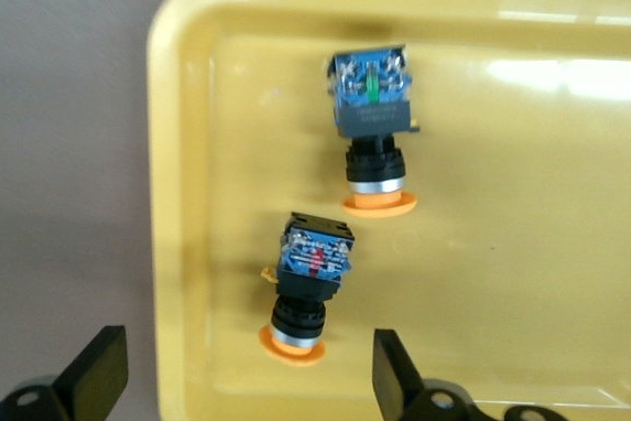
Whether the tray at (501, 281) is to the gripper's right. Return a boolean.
true

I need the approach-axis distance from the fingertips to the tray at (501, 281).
0.089 m

